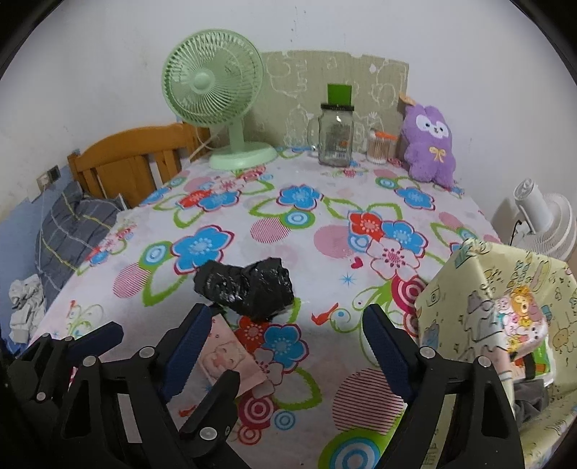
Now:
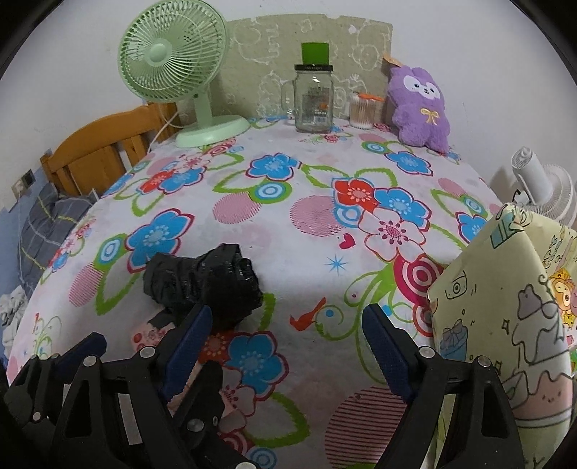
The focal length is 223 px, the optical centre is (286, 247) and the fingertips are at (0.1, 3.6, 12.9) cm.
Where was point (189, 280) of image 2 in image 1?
[238, 282]
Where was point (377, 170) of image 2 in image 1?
[386, 204]
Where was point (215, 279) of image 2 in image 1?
[263, 282]
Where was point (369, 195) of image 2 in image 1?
[377, 226]
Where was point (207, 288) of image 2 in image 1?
[256, 288]
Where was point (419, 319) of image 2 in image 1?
[408, 324]
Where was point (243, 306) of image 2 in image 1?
[280, 302]
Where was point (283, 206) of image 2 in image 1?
[308, 232]
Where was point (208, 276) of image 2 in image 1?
[259, 279]
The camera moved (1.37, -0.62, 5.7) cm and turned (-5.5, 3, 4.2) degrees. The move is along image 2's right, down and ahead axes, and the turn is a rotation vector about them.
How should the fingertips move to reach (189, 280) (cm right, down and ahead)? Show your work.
Same point in image 1: (238, 282)
Lens distortion: too large to triangulate
Depth by eye ≈ 13.7 cm
Right of the camera ≈ -6.5 cm
Down from the camera ≈ 2.2 cm
Offset = (right, down, depth) - fingertips = (-6.5, 2.2, 13.7) - (0.1, 3.6, 12.9) = (-6.6, -1.4, 0.8) cm
Between the fingers? no
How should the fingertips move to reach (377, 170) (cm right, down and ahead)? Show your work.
Same point in image 1: (386, 204)
Lens distortion: too large to triangulate
Depth by eye ≈ 28.2 cm
Right of the camera ≈ 12.8 cm
Down from the camera ≈ -10.9 cm
Offset = (right, down, depth) - fingertips = (12.8, -10.9, 28.2) - (0.1, 3.6, 12.9) = (12.7, -14.5, 15.3) cm
Between the fingers? no
